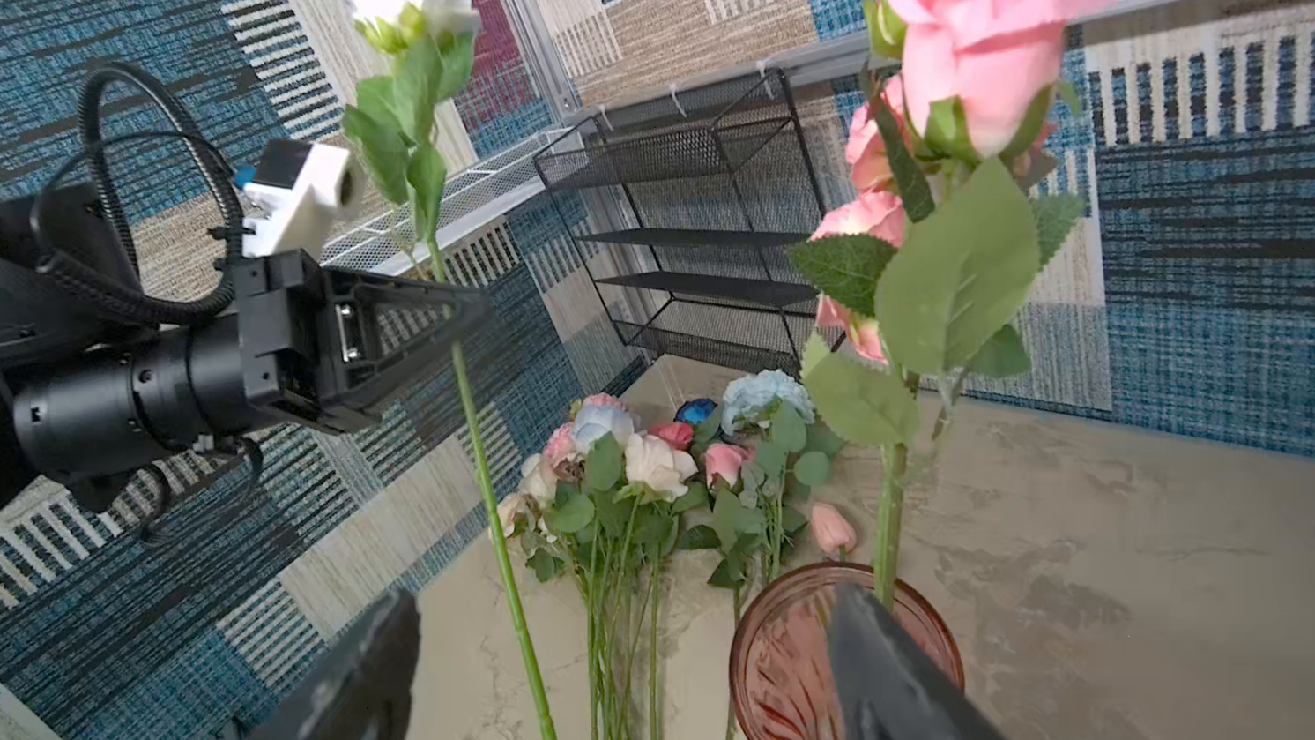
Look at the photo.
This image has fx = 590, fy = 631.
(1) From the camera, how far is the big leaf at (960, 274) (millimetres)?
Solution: 204 mm
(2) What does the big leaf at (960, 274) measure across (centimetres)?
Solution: 4.6 cm
